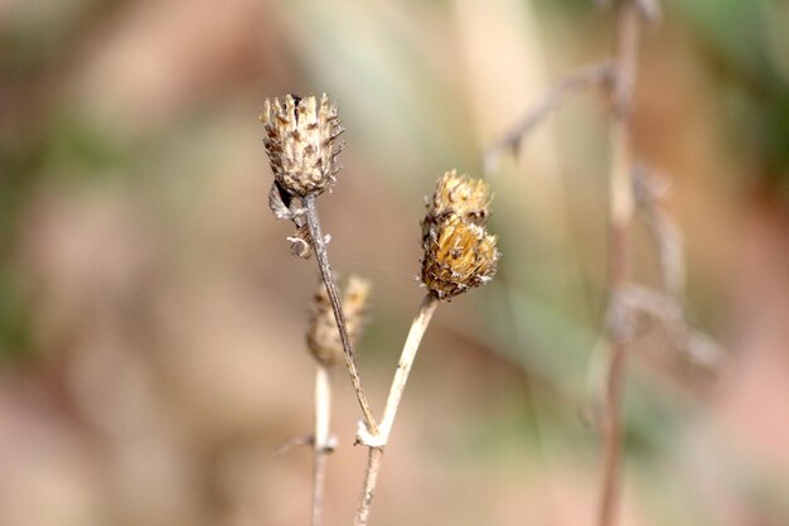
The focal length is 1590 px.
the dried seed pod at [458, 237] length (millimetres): 15
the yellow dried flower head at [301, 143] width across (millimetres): 10
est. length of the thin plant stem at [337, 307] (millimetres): 30
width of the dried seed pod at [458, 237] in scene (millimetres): 9
